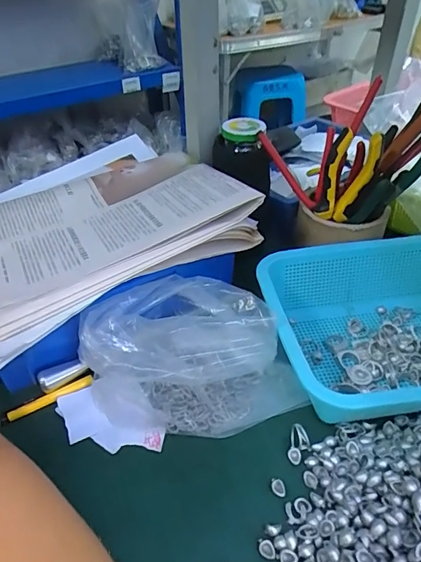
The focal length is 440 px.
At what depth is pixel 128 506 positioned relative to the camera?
0.344 meters

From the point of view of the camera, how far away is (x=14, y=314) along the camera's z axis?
0.348 m

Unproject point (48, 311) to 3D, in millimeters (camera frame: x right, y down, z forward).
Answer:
(-134, 25, 354)

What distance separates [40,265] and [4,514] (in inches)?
8.81

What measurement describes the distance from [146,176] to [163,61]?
1707 millimetres

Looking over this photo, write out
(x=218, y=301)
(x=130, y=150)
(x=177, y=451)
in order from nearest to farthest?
(x=177, y=451)
(x=218, y=301)
(x=130, y=150)

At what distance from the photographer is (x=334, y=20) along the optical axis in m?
1.750

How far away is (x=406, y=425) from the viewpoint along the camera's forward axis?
38.7 cm

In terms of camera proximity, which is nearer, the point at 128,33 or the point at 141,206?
the point at 141,206

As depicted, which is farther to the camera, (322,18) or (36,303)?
(322,18)

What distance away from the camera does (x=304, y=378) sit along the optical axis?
354 millimetres

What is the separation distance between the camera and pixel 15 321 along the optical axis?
34.6 centimetres

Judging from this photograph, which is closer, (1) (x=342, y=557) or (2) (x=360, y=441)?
(1) (x=342, y=557)

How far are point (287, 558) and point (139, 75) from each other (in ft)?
6.479

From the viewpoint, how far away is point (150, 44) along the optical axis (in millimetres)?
1818

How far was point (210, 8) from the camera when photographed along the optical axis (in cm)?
41.2

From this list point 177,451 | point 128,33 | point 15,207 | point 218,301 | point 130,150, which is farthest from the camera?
point 128,33

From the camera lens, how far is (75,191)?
0.499 meters

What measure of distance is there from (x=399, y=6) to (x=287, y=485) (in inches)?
22.81

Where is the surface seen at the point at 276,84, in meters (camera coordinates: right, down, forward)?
(0.279, -0.830, 1.852)

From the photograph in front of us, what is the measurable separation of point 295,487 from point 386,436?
0.091 metres

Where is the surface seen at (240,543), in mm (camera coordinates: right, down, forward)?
(21, 188, 315)

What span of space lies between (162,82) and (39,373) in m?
1.706
